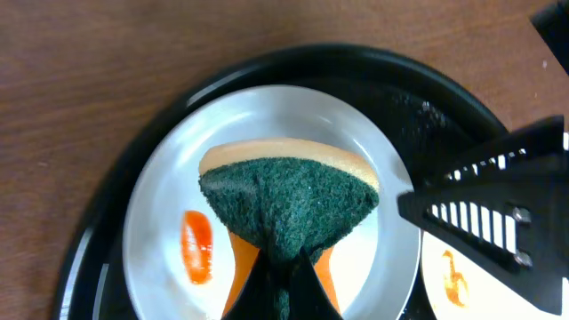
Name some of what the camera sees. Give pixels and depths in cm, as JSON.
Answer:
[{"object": "green-and-orange sponge", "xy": [289, 200], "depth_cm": 9.1}, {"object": "back plate", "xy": [178, 178], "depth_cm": 18.7}]

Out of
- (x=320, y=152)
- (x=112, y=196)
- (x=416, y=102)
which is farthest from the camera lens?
(x=416, y=102)

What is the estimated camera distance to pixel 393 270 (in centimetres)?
20.3

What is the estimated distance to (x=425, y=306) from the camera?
21.6 cm

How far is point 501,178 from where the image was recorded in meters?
0.13

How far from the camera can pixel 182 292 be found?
18.1 cm

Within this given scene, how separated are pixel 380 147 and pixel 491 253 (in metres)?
0.10

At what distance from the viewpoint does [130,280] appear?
166 mm

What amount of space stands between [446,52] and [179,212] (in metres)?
0.27

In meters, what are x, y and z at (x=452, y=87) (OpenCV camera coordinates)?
(0.132, -0.059, 0.230)

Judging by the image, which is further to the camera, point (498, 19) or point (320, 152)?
point (498, 19)

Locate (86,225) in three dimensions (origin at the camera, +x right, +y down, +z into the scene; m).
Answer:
(-0.115, 0.037, 0.164)

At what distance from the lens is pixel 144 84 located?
19.8 cm

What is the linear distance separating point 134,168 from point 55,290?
8.6 cm

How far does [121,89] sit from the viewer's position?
7.64 inches

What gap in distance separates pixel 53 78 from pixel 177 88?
7.6 centimetres

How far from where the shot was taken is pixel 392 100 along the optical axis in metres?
0.23

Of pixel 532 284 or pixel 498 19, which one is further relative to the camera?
pixel 498 19
